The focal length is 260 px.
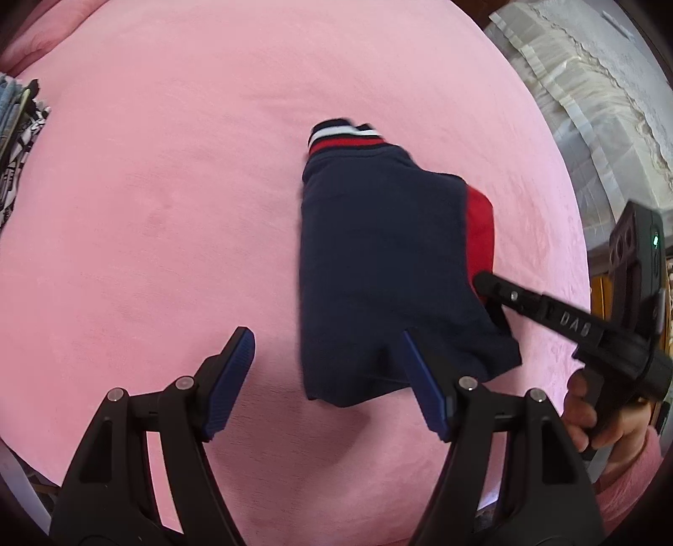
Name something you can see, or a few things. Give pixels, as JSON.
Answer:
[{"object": "pink bed cover", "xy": [168, 189]}, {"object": "folded navy garment", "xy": [378, 261]}]

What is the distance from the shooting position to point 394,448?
0.164 metres

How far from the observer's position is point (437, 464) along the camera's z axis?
16.6 centimetres

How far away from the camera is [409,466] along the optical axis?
16.2 centimetres

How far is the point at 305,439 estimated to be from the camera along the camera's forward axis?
6.10 inches

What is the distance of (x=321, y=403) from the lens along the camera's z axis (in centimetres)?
16.4

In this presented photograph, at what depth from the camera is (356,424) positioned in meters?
0.164
